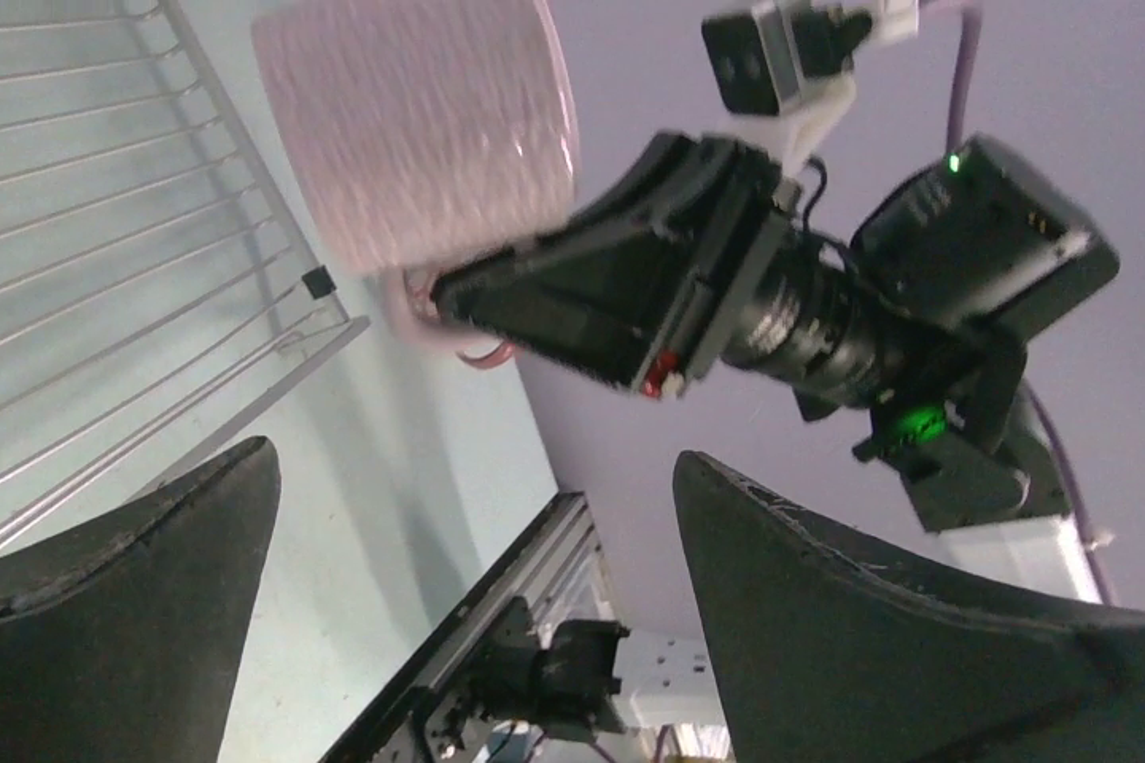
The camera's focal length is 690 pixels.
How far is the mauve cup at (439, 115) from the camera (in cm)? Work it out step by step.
Real size: about 8.6 cm
Edge pixels: (287, 154), (568, 84)
Size in the image = sqrt((568 - 287)^2 + (154 - 84)^2) = 290 px
Distance = focal length * real size / size in the image = 690 * 8.6 / 290 = 20.5 cm
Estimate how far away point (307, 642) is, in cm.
48.6
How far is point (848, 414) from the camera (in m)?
0.71
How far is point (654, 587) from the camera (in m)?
0.88
